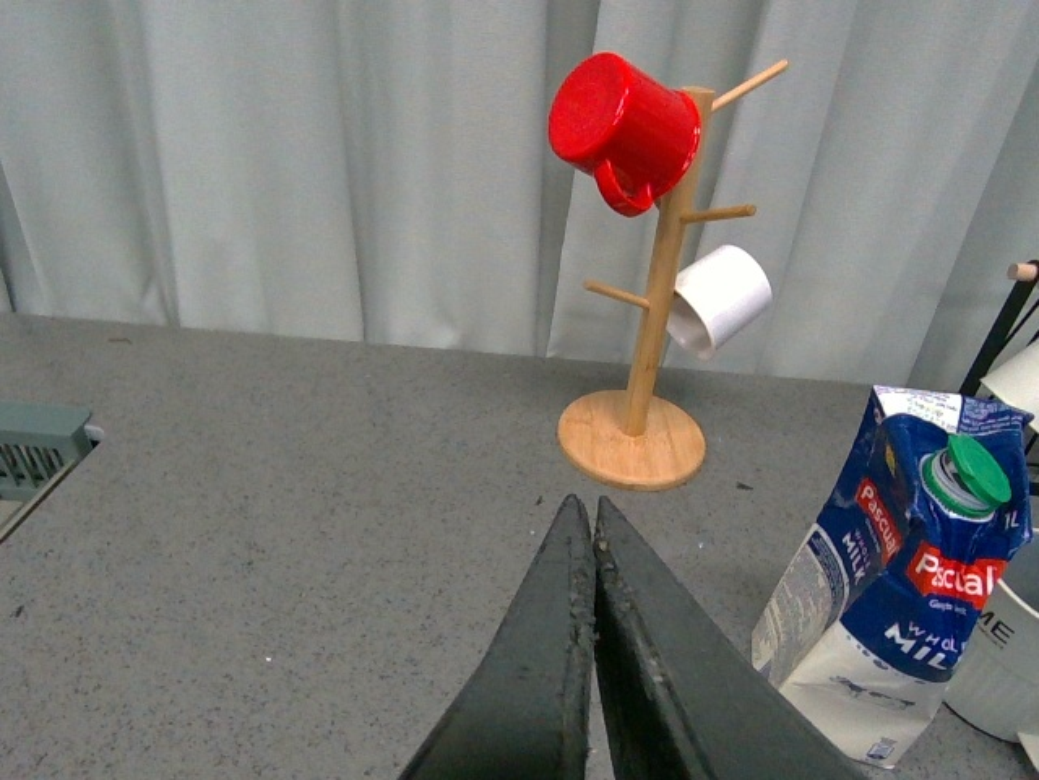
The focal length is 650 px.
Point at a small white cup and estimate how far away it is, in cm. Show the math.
Pixel: (719, 298)
Opposite edges: (688, 266), (737, 329)
Span in the image = √((737 - 688)² + (329 - 266)²) = 80 px
True span ≈ 6.2 cm
Distance = focal length · true span / span in the image = 650 · 6.2 / 80 = 50.4 cm
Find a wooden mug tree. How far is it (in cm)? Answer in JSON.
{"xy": [643, 343], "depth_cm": 51.6}
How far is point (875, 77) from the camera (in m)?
0.539
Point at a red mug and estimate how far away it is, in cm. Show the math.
Pixel: (625, 125)
Opposite edges: (553, 98), (686, 171)
Span in the image = √((686 - 553)² + (171 - 98)²) = 152 px
True span ≈ 9.4 cm
Distance = focal length · true span / span in the image = 650 · 9.4 / 152 = 40.2 cm
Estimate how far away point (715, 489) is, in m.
0.537
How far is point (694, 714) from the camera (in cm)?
6.0
